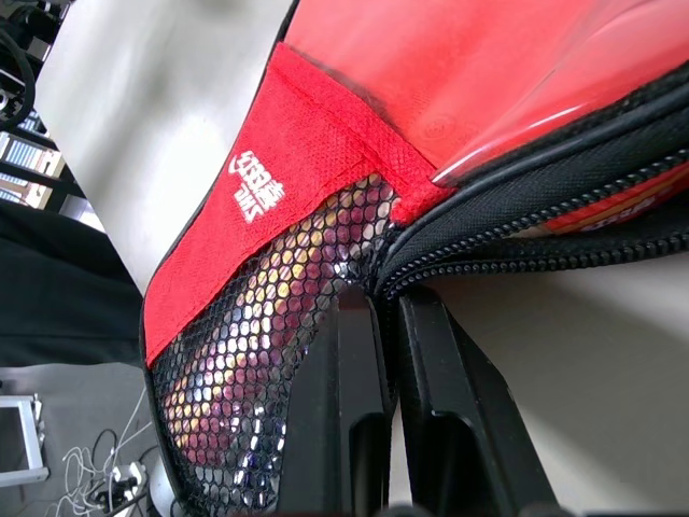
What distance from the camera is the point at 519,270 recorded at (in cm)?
7.5

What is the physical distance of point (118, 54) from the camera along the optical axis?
13.58 inches

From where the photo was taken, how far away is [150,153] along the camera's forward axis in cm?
26.7

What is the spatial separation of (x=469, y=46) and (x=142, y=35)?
12.14 inches

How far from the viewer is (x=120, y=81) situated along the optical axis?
0.329m

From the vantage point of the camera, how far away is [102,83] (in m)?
0.354

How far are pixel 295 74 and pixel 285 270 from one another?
0.065m

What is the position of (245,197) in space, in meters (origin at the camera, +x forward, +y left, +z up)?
(0.137, 0.030, 0.019)

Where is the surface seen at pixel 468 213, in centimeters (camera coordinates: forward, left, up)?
(7.3, -2.2, 0.7)

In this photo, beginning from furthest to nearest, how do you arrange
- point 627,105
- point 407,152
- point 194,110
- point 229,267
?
point 194,110 > point 229,267 > point 407,152 > point 627,105

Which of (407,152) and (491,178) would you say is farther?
(407,152)

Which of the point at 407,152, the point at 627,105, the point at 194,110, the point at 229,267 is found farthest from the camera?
the point at 194,110

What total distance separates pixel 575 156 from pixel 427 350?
0.122 ft

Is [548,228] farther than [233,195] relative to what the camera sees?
No

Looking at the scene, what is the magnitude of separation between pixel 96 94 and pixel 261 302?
0.337 metres

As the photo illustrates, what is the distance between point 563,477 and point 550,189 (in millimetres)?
68

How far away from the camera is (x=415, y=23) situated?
12.0cm

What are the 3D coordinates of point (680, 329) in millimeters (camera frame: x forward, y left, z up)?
(84, -69, -14)

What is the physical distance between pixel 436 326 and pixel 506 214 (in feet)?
0.071

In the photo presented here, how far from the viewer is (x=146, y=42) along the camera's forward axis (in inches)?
12.35

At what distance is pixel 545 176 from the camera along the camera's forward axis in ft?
0.213

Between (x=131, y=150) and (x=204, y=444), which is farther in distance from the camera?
(x=131, y=150)

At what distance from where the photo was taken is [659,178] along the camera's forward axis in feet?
0.207
